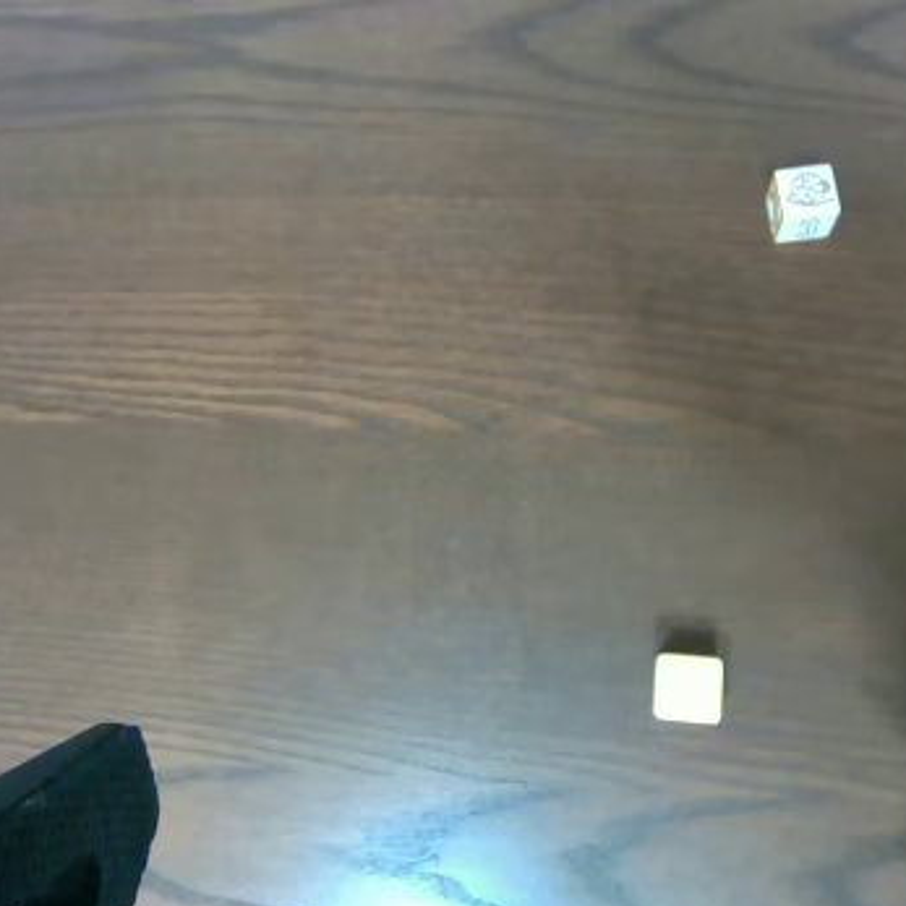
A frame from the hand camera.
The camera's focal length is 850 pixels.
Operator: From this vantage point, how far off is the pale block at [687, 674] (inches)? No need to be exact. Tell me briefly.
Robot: In camera coordinates, the pale block at [687, 674] has a depth of 15 inches.
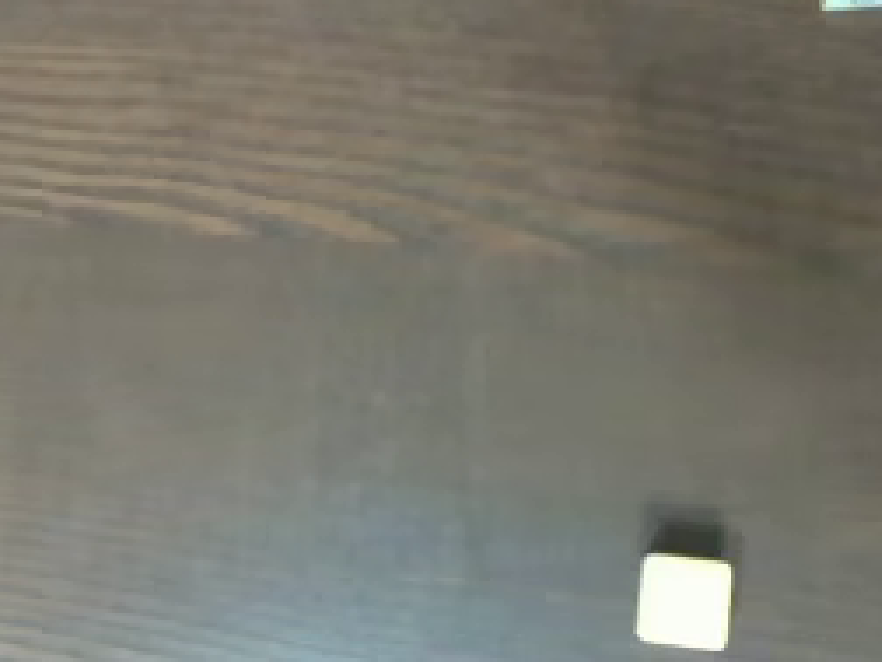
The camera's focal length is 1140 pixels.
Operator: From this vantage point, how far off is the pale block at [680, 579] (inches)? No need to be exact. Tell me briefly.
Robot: In camera coordinates, the pale block at [680, 579] has a depth of 16 inches.
